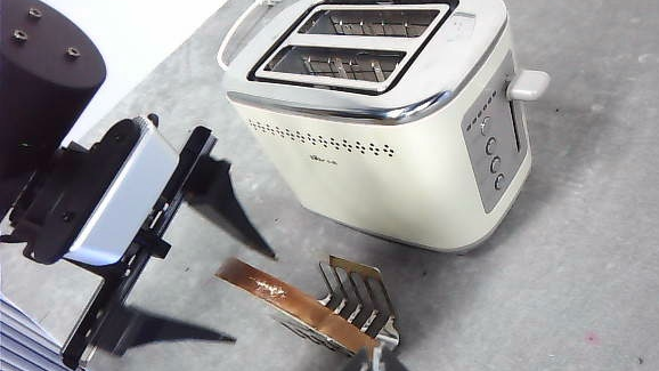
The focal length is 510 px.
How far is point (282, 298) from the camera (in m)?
0.349
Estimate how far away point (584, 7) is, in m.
0.636
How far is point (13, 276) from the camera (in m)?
0.727
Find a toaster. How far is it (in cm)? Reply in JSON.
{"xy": [389, 115], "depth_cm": 35.7}
